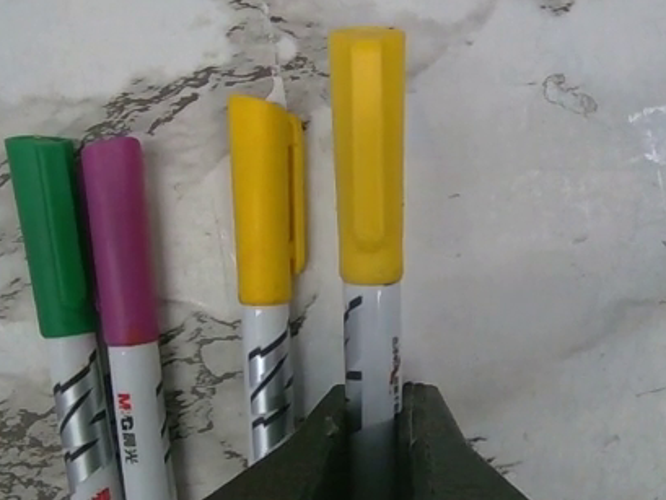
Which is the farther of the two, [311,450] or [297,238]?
[297,238]

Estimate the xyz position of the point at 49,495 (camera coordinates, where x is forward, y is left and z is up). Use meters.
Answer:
(0.163, 0.064, -0.056)

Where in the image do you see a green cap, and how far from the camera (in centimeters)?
(48, 215), 14.8 centimeters

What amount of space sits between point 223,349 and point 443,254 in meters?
0.05

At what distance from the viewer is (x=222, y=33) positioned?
155 mm

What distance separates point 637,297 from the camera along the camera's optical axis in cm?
14.9

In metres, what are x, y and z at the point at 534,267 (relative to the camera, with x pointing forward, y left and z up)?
(0.151, -0.044, -0.004)

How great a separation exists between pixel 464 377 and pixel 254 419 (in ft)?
0.15

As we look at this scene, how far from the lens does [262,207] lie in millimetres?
146

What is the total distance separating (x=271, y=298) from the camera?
147mm

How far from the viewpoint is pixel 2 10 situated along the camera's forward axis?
0.16m

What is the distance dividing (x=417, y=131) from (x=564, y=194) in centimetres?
3.4

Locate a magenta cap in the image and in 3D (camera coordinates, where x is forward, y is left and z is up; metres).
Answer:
[118, 220], at (0.148, 0.042, 0.006)

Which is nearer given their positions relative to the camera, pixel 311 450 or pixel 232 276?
pixel 311 450

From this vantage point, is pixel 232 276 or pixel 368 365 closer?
pixel 368 365

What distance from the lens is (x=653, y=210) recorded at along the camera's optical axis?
0.485 feet

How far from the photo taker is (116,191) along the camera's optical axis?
148mm

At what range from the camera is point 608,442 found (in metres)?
0.15

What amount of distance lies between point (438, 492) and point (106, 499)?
9.5 centimetres

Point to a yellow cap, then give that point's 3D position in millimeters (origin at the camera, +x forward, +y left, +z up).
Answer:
[266,197], at (146, 13, 10)
